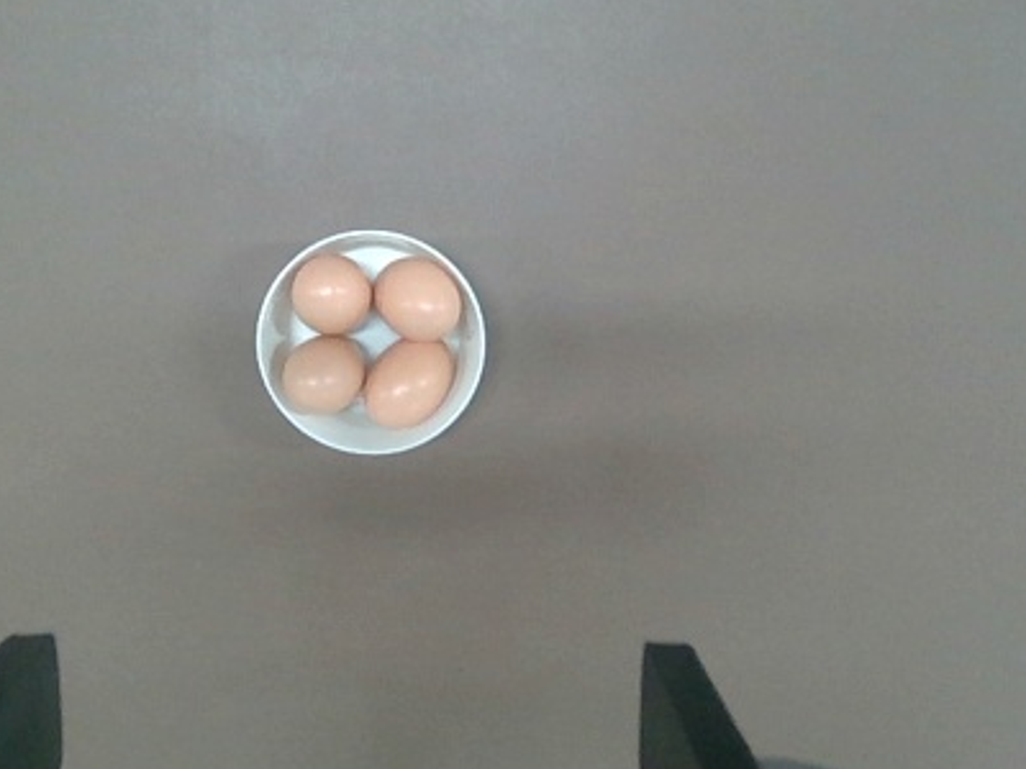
To grasp the orange-brown egg seen at (324, 372), the gripper must open about 41 millimeters.
From the image, the width of the bowl is estimated at 121 millimeters.
The distance separating the orange-brown egg seen at (324, 372) and the bowl seen at (352, 431) is roughly 41 millimeters.
